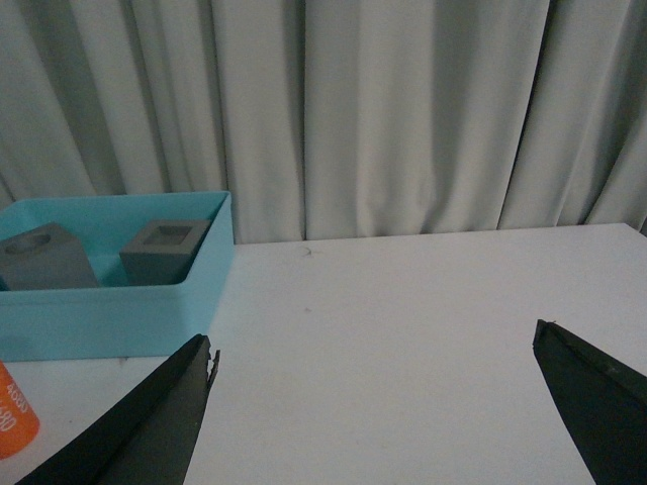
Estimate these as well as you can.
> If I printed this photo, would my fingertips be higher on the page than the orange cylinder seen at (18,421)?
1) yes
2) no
1
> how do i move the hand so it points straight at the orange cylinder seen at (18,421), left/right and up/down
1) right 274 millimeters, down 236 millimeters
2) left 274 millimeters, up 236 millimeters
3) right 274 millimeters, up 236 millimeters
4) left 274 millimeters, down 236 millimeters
4
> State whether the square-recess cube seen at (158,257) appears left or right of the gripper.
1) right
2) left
2
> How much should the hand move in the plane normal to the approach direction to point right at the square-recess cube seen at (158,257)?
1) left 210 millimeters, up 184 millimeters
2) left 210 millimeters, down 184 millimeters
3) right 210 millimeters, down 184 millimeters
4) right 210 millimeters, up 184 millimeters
2
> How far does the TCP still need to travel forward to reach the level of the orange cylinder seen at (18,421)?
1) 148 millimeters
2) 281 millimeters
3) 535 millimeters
1
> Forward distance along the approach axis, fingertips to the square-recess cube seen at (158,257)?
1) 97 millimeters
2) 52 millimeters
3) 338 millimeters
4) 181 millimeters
3
